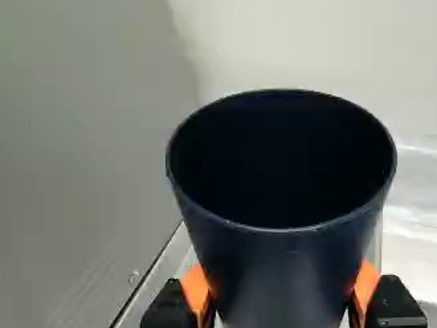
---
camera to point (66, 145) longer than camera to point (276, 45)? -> nope
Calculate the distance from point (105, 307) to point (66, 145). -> approximately 0.151 m
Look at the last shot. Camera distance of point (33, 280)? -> approximately 0.232 m
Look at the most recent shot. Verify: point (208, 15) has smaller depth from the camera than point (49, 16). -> nope
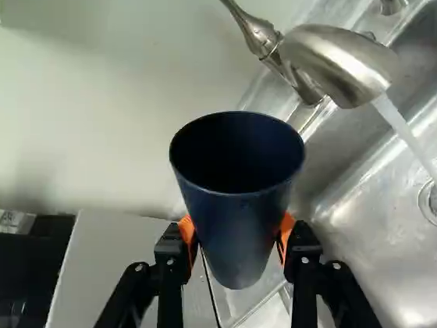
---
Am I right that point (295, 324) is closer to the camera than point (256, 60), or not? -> yep
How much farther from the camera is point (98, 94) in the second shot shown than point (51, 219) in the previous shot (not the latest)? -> 0.153 m
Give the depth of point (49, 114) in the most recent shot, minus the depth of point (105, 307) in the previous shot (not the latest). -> 0.096 m
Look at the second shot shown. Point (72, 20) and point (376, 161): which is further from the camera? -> point (376, 161)
